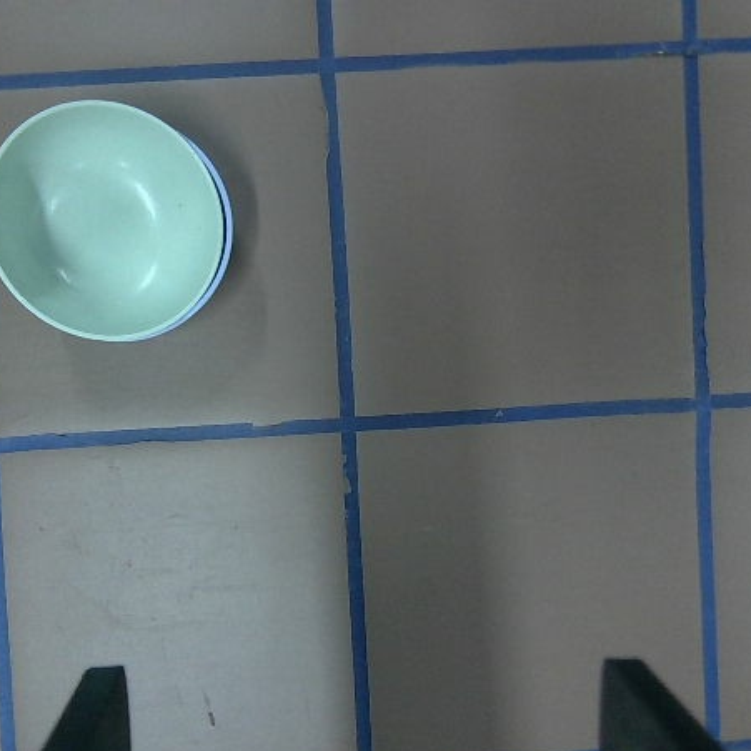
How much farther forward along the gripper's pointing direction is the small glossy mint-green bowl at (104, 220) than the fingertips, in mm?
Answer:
Approx. 355 millimetres.
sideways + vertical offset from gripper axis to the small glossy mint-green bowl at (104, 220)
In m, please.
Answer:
Move 0.14 metres left and 0.14 metres up.
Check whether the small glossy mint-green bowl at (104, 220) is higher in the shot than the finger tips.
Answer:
Yes.
